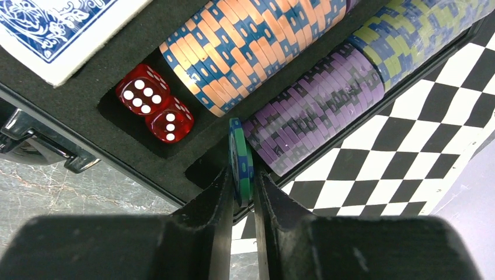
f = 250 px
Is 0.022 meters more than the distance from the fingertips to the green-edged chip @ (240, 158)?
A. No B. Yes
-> A
